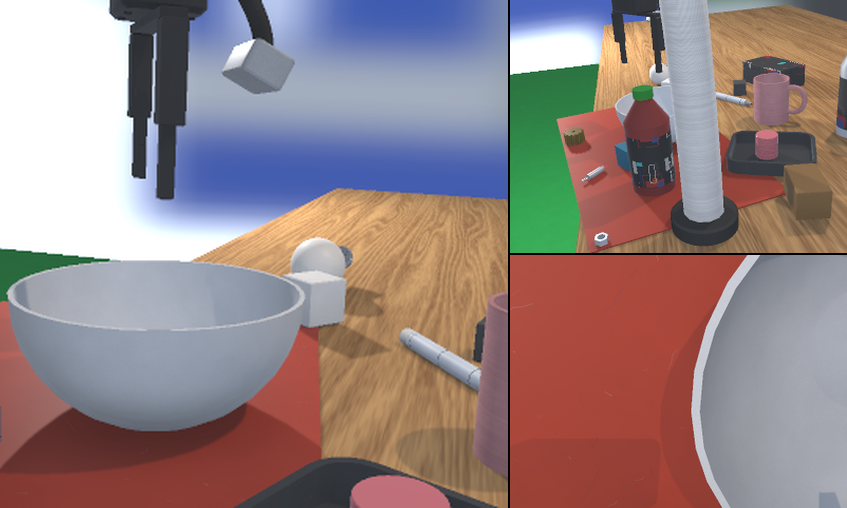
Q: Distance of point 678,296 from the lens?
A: Approximately 20.3 cm
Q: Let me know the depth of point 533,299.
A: Approximately 21.3 cm
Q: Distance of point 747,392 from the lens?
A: Approximately 18.9 cm
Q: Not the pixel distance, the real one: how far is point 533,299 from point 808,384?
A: Approximately 14.3 cm
